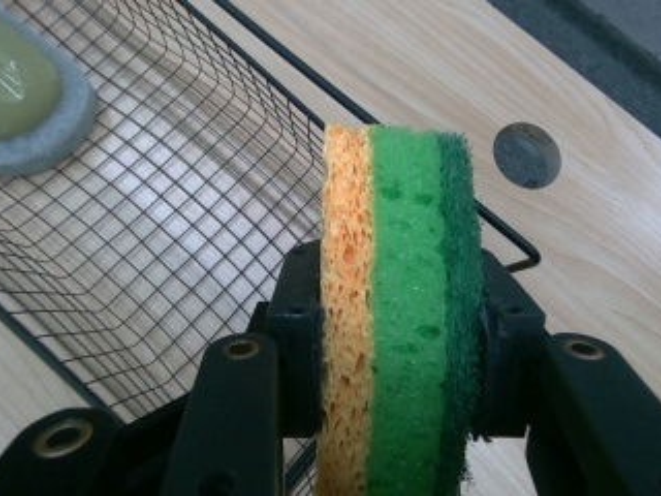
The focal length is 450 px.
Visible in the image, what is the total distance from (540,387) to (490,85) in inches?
11.29

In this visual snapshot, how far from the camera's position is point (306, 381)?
0.076m

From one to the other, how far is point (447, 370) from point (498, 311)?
0.52 inches

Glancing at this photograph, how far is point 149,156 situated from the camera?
0.271m

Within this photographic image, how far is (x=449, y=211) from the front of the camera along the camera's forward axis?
0.259ft

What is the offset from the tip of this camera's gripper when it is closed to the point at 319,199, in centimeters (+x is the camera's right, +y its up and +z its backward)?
(-2.0, 3.6, -16.1)

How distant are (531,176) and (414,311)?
0.872ft

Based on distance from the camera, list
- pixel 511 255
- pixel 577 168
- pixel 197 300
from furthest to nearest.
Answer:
pixel 577 168
pixel 511 255
pixel 197 300

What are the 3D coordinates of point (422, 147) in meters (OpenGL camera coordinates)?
(0.017, 0.019, -0.083)

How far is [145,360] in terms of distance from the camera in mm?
243

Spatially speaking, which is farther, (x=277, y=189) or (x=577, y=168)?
(x=577, y=168)

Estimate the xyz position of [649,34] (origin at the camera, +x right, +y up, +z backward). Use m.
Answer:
(0.819, 0.548, -1.109)

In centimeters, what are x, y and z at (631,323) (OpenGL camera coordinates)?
(19.2, -4.8, -27.7)

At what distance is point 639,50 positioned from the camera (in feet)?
3.584

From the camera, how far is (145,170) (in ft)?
0.882

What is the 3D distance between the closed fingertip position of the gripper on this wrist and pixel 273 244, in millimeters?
159

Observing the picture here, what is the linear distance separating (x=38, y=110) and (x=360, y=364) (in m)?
0.250

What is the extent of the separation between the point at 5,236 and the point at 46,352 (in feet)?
0.403

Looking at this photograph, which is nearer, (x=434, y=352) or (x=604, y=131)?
(x=434, y=352)

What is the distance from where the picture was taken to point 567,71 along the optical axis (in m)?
0.321

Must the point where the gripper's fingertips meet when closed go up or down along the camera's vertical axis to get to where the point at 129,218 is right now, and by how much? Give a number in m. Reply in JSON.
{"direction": "up", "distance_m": 0.024}

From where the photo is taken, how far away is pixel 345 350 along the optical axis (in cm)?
7.6

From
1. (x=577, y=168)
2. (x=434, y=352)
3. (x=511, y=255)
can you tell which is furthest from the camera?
(x=577, y=168)

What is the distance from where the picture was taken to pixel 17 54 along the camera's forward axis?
23.7 cm

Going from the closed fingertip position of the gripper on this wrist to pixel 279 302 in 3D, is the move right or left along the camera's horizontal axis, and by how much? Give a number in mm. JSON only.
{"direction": "left", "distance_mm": 22}

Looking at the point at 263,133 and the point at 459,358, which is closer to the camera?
the point at 459,358

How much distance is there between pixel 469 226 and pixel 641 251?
11.01 inches
